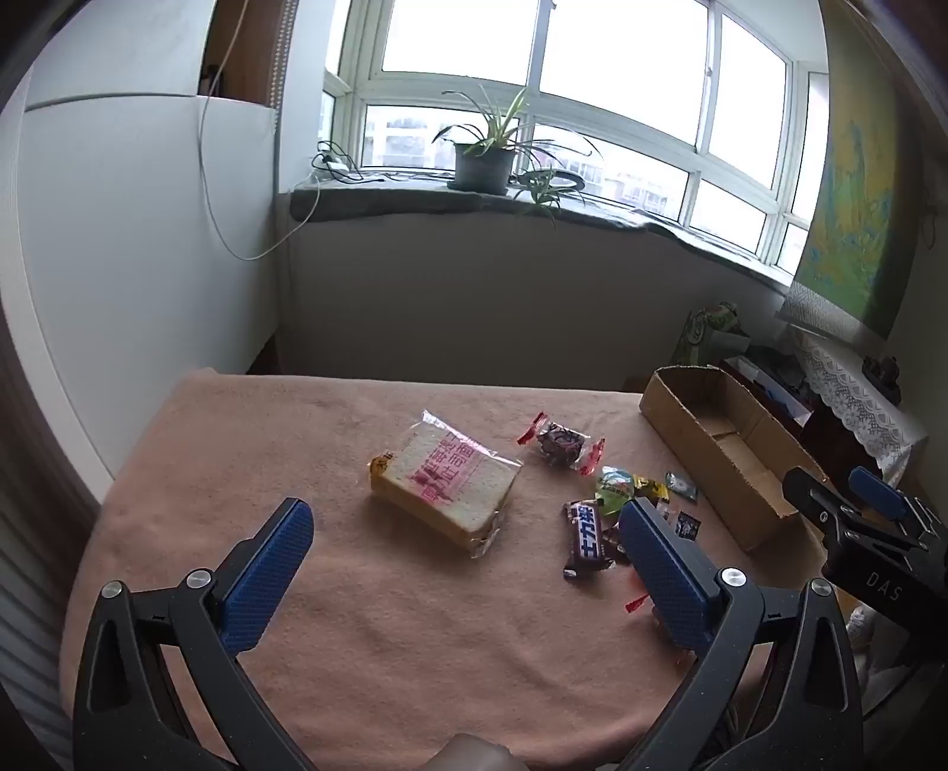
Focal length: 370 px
width of the bread slice at [442, 477] in scene: 10.4 cm.
closer: the bread slice at [442, 477] or the cardboard box at [735, 451]: The bread slice.
Euclidean distance the cardboard box at [735, 451] to the bread slice at [442, 477]: 41.3 cm.
